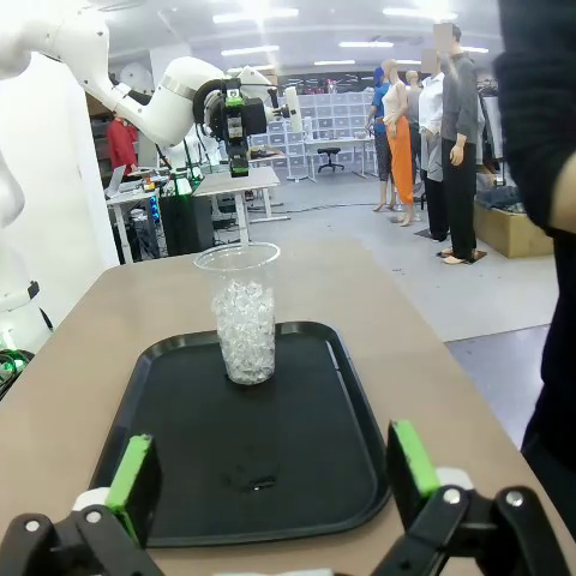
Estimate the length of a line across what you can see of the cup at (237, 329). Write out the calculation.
Physical size ≈ 15.0 cm
Edge pixels: (237, 245), (237, 383)
Size in pixels = 383 - 245 = 138 px
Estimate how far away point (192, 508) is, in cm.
32.5
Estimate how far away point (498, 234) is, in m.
3.13
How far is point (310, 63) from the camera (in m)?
5.22
